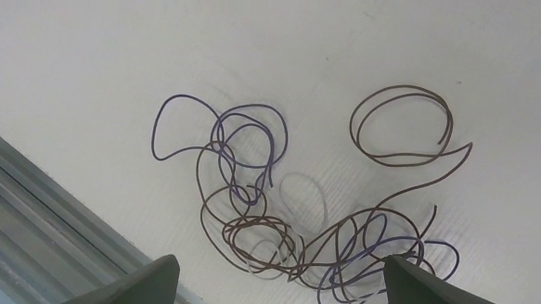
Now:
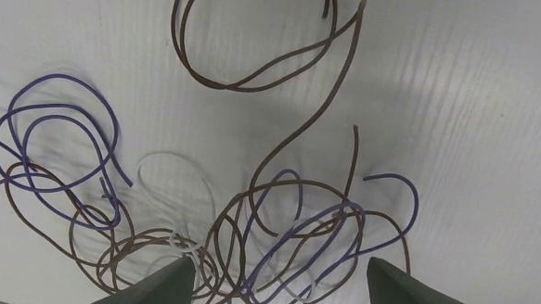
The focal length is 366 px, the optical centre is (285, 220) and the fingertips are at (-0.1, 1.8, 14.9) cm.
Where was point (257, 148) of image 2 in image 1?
[368, 197]
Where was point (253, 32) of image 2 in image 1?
[395, 134]
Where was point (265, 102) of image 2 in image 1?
[385, 173]
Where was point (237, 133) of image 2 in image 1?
[359, 184]
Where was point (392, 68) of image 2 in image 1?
[467, 184]
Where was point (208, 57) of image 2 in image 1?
[364, 136]
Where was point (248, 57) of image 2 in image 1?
[387, 145]
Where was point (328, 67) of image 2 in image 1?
[429, 170]
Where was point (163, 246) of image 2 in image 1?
[273, 230]
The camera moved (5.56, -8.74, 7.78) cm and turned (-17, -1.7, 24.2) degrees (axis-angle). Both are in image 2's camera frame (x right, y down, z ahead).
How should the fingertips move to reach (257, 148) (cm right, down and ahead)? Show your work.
In image 1: (368, 197)
Lens distortion: small
Without the rotation = (368, 197) rotated by (17, 1.7, -24.2) degrees = (344, 47)
Parallax in y = 47 - 148 = -101 px
Pixels from centre = 47 - 220 = -173 px
Depth = (focal length · move down - pixels from centre · move ahead) / parallax = (366 · (-8.74) - (-173) · 7.78) / (-101) = (-3198.84 - (-1345.94)) / (-101) = -1852.9 / (-101) = 18.3 cm
Right of the camera = (x - centre x) · depth / focal length = (257 - 285) · 18.3 / 366 = -1.4 cm
Down from the camera = (y - centre y) · depth / focal length = (148 - 220) · 18.3 / 366 = -3.6 cm
From the fingertips = (right, down, depth) - fingertips = (-1.4, -3.6, 18.3) - (-0.1, 1.8, 14.9) = (-1.3, -5.4, 3.4) cm
Between the fingers? no
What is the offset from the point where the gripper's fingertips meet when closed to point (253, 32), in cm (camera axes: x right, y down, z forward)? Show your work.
In image 1: (395, 134)
Lens distortion: small
Without the rotation = (395, 134) rotated by (17, 1.7, -24.2) degrees = (347, -40)
Parallax in x = 347 - 253 = 94 px
Pixels from centre = 347 - 285 = 62 px
Depth = (focal length · move right - pixels from centre · move ahead) / parallax = (366 · 5.56 - 62 · 7.78) / 94 = (2034.96 - 482.36) / 94 = 1552.6 / 94 = 16.5 cm
Right of the camera = (x - centre x) · depth / focal length = (253 - 285) · 16.5 / 366 = -1.4 cm
Down from the camera = (y - centre y) · depth / focal length = (32 - 220) · 16.5 / 366 = -8.5 cm
From the fingertips = (right, down, depth) - fingertips = (-1.4, -8.5, 16.5) - (-0.1, 1.8, 14.9) = (-1.3, -10.3, 1.6) cm
Between the fingers? no
